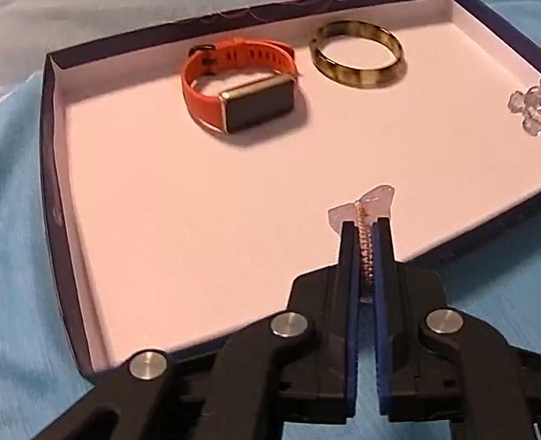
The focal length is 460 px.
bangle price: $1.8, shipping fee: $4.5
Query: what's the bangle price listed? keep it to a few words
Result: it's $1.8
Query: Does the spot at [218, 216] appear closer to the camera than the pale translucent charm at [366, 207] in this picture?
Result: No
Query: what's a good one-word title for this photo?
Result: accessories
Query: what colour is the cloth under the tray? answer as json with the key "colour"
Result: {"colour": "blue"}
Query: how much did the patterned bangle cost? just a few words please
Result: can't tell from the photo
